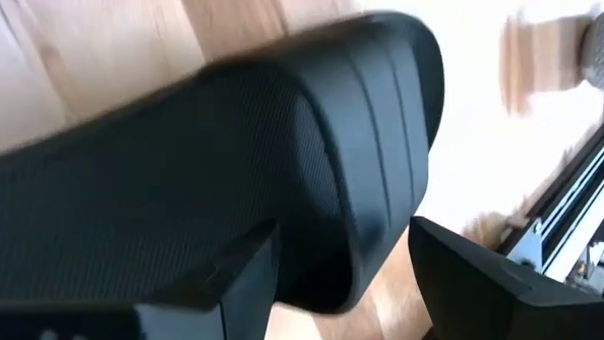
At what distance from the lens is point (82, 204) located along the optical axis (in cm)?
10.4

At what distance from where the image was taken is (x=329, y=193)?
14.6cm

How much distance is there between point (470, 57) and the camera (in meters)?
0.239

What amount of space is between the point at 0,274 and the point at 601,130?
0.634 meters

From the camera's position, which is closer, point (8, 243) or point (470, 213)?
point (8, 243)

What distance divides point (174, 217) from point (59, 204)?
33 millimetres

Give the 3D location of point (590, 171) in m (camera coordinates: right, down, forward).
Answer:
(0.372, 0.002, 0.404)

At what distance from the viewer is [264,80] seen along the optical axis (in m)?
0.128

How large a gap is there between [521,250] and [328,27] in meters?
0.289

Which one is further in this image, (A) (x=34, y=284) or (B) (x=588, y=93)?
(B) (x=588, y=93)

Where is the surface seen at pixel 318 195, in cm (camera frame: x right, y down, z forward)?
(0.8, 1.1, 14.4)

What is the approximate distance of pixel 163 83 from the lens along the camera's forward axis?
12.6 cm

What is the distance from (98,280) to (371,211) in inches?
3.58

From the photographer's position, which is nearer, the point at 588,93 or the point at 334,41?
the point at 334,41

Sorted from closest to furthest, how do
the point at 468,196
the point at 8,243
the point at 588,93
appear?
the point at 8,243 → the point at 468,196 → the point at 588,93

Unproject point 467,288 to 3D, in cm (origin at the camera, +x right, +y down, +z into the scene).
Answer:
(3.6, 2.6, 7.0)

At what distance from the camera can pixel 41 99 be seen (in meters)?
0.107

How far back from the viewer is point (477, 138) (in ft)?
0.868

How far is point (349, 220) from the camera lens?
4.29 inches

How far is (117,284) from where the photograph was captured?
0.108 m

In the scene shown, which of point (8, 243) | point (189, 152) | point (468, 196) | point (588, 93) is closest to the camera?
point (8, 243)

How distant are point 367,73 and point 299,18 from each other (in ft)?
0.209

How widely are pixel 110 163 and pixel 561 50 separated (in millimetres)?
428
